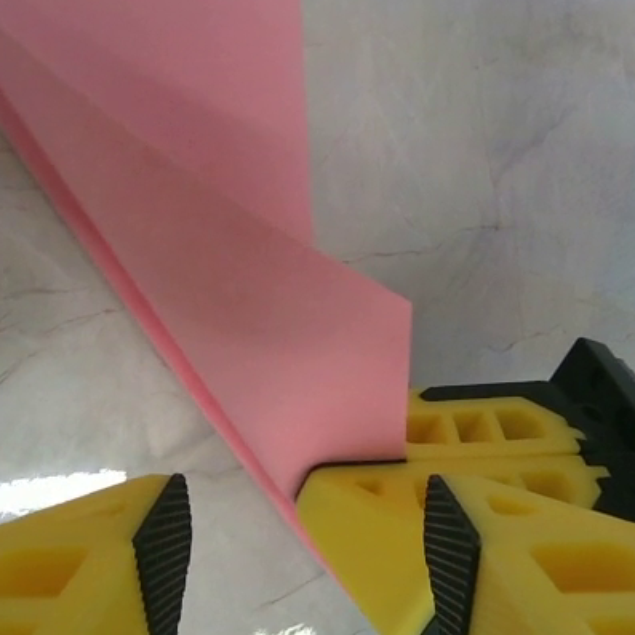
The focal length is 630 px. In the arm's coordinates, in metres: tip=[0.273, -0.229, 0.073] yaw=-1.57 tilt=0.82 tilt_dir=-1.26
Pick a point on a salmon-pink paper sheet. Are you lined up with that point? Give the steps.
Salmon-pink paper sheet: pixel (144, 95)
Spot straight below the gripper: (112, 394)
Error right in the picture ≈ 0.011 m
Error up in the picture ≈ 0.061 m
Picture right, in the arm's axes = (cos(yaw), sin(yaw)) = (cos(-1.57), sin(-1.57)) = (0.001, -1.000)
Picture up, in the arm's axes = (-sin(yaw), cos(yaw)) = (1.000, 0.001)
Move = error right × picture right + error up × picture up = 0.011 × (0.001, -1.000) + 0.061 × (1.000, 0.001) = (0.061, -0.011) m
Goal = tip + move = (0.273, -0.229) + (0.061, -0.011) = (0.334, -0.240) m
Length of the move = √(0.061² + (-0.011)²) = 0.062 m
Lined up (within 0.02 m)? 0.062 ≥ 0.02, so no
